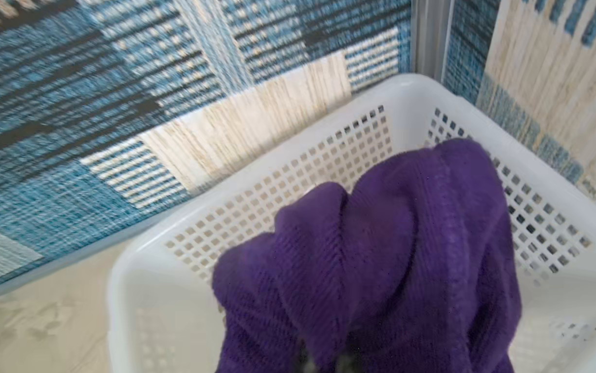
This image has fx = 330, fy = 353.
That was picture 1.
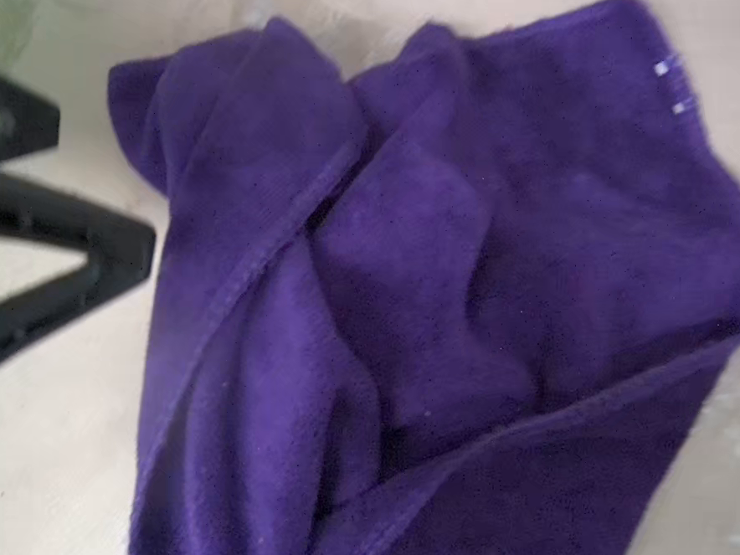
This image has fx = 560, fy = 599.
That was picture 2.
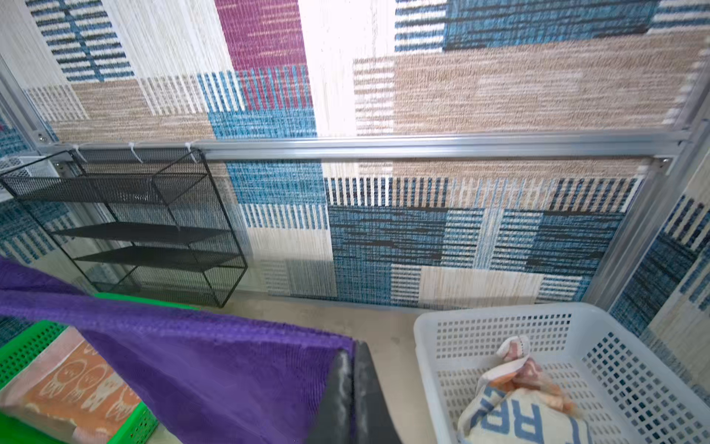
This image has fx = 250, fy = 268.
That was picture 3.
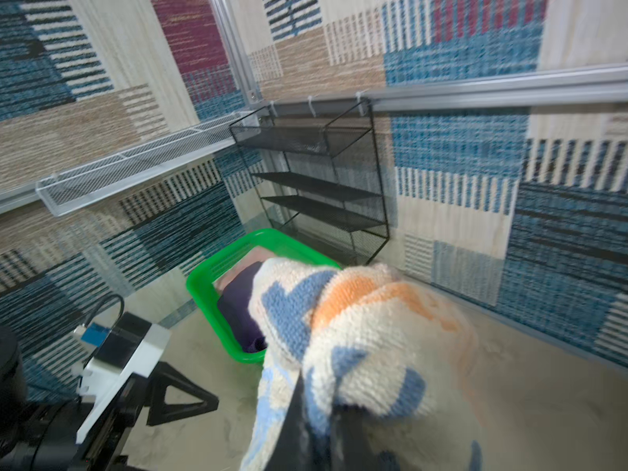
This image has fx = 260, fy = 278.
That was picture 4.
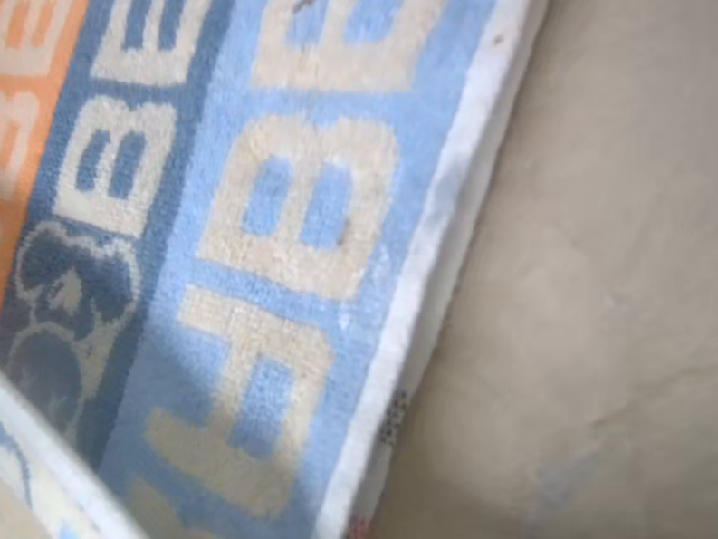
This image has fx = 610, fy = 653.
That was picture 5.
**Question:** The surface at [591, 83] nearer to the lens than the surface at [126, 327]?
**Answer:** yep

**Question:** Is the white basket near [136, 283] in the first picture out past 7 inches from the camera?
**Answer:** yep

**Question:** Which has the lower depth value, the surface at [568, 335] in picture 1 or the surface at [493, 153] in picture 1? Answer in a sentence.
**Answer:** Weighing the surface at [568, 335] in picture 1 against the surface at [493, 153] in picture 1 for camera distance, the nearer is the surface at [568, 335] in picture 1.

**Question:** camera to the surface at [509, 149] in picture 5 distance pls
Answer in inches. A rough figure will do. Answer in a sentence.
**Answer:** The depth at the surface at [509, 149] in picture 5 is 5 inches.

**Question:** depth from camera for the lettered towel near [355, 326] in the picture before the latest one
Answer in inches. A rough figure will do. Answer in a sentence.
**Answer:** The distance from the camera to the lettered towel near [355, 326] in the picture before the latest one is 3 inches.

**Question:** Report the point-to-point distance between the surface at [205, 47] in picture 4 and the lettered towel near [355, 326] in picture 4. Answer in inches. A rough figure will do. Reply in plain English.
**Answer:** Straight-line distance, the surface at [205, 47] in picture 4 to the lettered towel near [355, 326] in picture 4: 31 inches.

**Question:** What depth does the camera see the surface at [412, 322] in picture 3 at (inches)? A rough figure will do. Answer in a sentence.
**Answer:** As far as I can tell, the surface at [412, 322] in picture 3 is 23 inches from the camera.

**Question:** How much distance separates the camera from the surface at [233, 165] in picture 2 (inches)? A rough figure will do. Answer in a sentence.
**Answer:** The camera is separated from the surface at [233, 165] in picture 2 by 7 inches.

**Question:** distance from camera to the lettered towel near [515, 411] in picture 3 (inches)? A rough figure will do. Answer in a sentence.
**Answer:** The depth of the lettered towel near [515, 411] in picture 3 is 14 inches.

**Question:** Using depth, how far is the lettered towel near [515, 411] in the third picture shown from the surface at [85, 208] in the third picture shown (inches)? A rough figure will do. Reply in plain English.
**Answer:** Straight-line distance, the lettered towel near [515, 411] in the third picture shown to the surface at [85, 208] in the third picture shown: 39 inches.

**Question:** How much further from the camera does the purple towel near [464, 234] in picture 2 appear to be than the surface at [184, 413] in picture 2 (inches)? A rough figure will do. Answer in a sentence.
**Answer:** The camera's distance to the purple towel near [464, 234] in picture 2 is greater than its distance to the surface at [184, 413] in picture 2 by 1 inch.

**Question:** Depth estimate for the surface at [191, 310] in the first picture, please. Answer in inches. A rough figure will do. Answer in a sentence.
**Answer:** As far as I can tell, the surface at [191, 310] in the first picture is 13 inches from the camera.

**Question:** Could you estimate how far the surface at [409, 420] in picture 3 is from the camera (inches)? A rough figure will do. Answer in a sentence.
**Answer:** From the lens, the surface at [409, 420] in picture 3 is about 17 inches away.

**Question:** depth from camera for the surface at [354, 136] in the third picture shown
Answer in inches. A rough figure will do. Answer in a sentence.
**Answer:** As far as I can tell, the surface at [354, 136] in the third picture shown is 18 inches from the camera.

